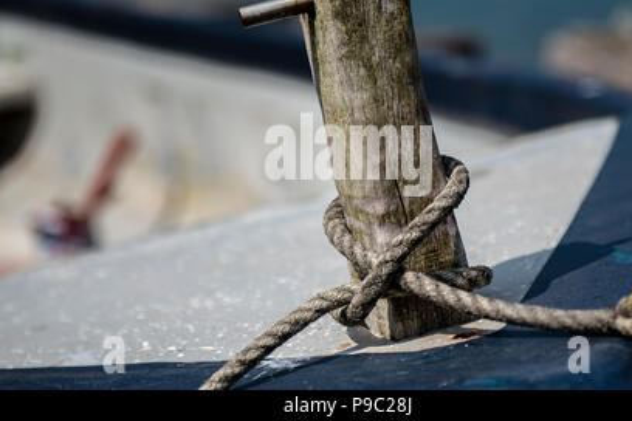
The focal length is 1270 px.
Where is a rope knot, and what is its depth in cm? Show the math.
Position in the image: (397, 248)
Edges: (332, 313), (468, 186)
Size in the image = sqrt((468 - 332)^2 + (313 - 186)^2) = 186 px
Real size ≈ 11.3 cm
Distance = focal length * real size / size in the image = 1270 * 11.3 / 186 = 77.2 cm
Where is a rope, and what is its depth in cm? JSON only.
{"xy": [434, 291], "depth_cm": 76.2}
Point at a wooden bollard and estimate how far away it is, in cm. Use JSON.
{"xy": [374, 96], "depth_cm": 76.5}
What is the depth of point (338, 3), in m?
0.75
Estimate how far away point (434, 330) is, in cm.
80.5
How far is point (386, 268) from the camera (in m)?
0.76
